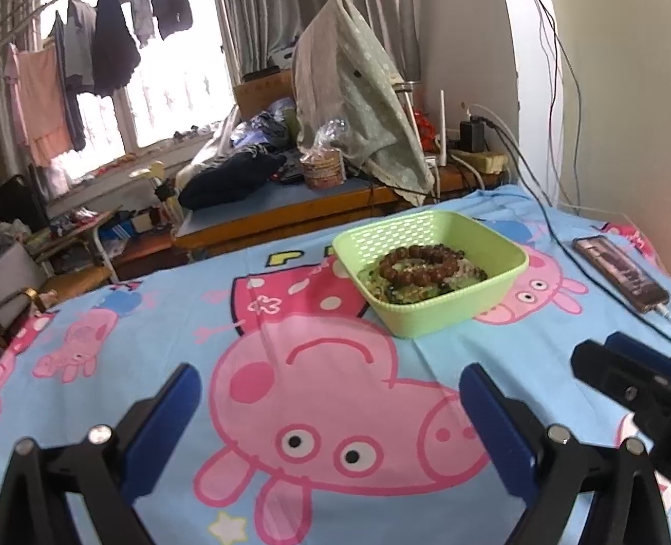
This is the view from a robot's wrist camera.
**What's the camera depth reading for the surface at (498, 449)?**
approximately 7.2 cm

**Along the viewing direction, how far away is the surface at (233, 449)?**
approximately 20.4 cm

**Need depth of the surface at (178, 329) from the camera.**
approximately 34.3 cm

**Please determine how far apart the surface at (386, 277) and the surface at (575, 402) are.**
approximately 22.5 cm

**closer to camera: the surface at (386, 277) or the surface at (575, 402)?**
the surface at (575, 402)

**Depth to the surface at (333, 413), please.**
approximately 22.4 cm

